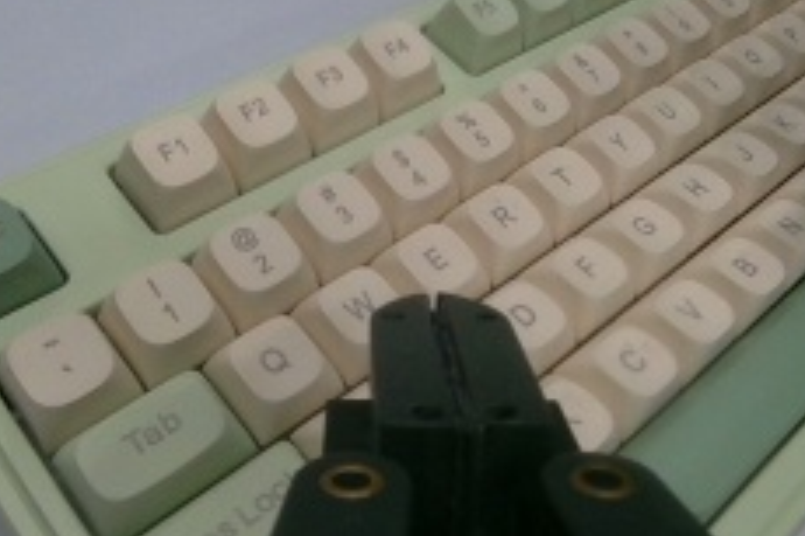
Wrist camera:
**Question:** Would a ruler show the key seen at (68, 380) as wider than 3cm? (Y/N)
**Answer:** N

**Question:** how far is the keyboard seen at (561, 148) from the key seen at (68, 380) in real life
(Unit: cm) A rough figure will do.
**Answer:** 11

